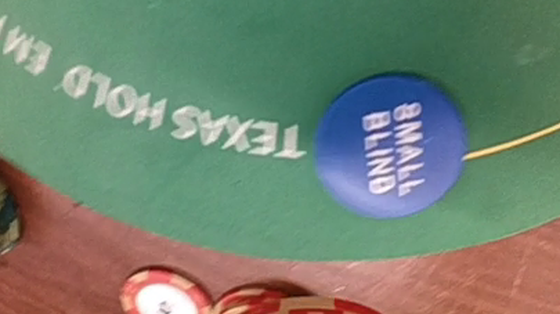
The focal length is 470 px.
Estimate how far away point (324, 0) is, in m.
0.138
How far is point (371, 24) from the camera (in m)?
0.139
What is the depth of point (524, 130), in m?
0.145
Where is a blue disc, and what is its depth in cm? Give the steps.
Pixel: (390, 144)
Edges: (315, 146), (466, 146)
Size in the image = 466 − 315 = 151 px
True size ≈ 4.8 cm
Depth = focal length × true size ÷ size in the image = 470 × 4.8 ÷ 151 = 14.9 cm
